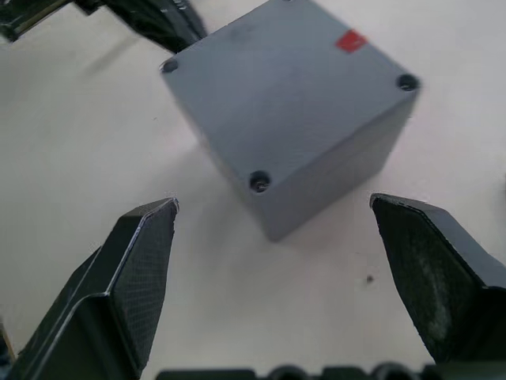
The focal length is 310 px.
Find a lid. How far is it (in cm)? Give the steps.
Pixel: (277, 95)
Edge pixels: (204, 133), (358, 35)
Size in the image = √((358 − 204)² + (133 − 35)²) = 183 px
Physical size ≈ 7.3 cm
Depth = focal length × physical size ÷ size in the image = 310 × 7.3 ÷ 183 = 12.4 cm
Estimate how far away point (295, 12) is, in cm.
13.4
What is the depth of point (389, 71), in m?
0.113
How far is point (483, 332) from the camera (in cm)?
6.0
